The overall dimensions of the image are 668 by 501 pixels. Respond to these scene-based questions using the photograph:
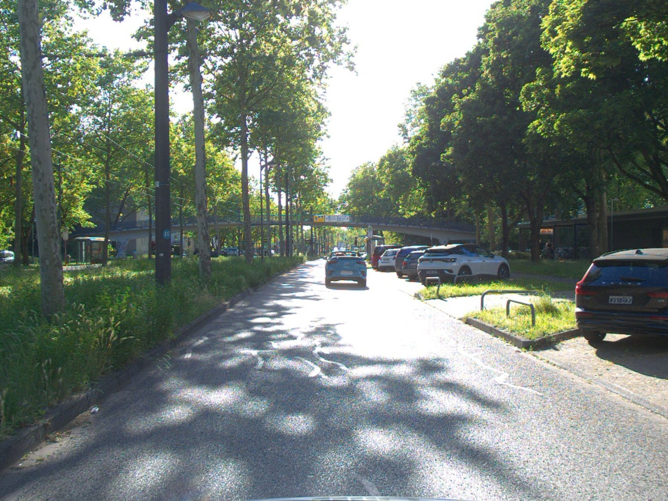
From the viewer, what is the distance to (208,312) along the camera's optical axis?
14.3 meters

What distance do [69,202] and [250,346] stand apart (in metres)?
55.6

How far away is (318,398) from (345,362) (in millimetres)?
2299

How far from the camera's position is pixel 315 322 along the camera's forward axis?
14140mm

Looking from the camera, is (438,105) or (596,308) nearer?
(596,308)

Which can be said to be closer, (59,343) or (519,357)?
(59,343)

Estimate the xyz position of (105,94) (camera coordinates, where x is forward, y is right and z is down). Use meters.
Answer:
(44.71, -15.17, -9.88)

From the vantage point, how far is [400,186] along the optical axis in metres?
63.6

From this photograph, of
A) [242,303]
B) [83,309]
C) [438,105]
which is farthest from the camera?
[438,105]

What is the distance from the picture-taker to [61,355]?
20.5 feet

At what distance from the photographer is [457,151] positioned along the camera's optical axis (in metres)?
33.6

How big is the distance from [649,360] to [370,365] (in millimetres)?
3819

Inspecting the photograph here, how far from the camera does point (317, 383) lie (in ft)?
25.7

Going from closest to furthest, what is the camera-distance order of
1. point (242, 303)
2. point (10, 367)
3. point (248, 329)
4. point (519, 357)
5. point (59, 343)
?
point (10, 367), point (59, 343), point (519, 357), point (248, 329), point (242, 303)

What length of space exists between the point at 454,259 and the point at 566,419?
19.4 m

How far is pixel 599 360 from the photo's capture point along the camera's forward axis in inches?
368

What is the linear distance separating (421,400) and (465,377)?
1324 millimetres

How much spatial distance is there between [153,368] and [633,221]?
169 ft

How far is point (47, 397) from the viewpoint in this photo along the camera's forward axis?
231 inches

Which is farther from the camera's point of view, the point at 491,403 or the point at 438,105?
the point at 438,105

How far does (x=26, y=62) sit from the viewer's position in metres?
7.94

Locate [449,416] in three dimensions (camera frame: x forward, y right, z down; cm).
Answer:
(636, 109, 148)

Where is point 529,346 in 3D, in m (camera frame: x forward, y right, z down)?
(10.70, 3.09, 1.45)
